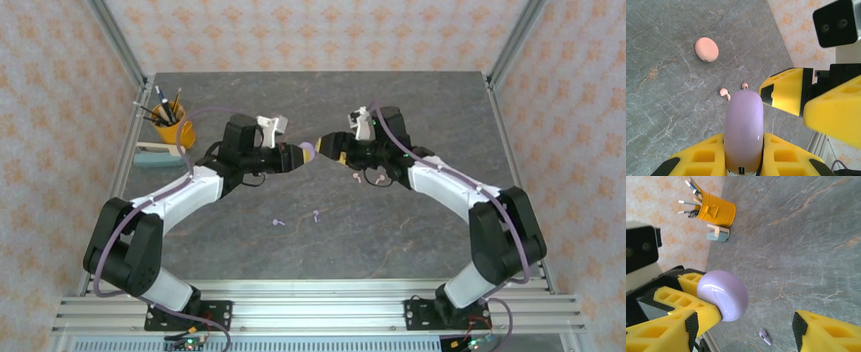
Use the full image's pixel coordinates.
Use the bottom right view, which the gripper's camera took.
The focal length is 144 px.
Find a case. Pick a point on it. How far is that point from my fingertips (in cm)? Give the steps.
Where the fingertips would meet: pixel (745, 316), depth ≈ 9.3 cm
Case: pixel (723, 295), depth ≈ 11.3 cm
Ahead = object depth - fingertip depth = 11.3 - 9.3 = 2.0 cm
Right of the fingertips ≈ -1.7 cm
Down from the fingertips ≈ -0.9 cm
Total distance = √(ahead² + right² + down²) = √(2.0² + (-1.7)² + (-0.9)²) = 2.8 cm
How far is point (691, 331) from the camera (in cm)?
8.4
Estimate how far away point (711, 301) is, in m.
0.12
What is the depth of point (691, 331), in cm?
8.4
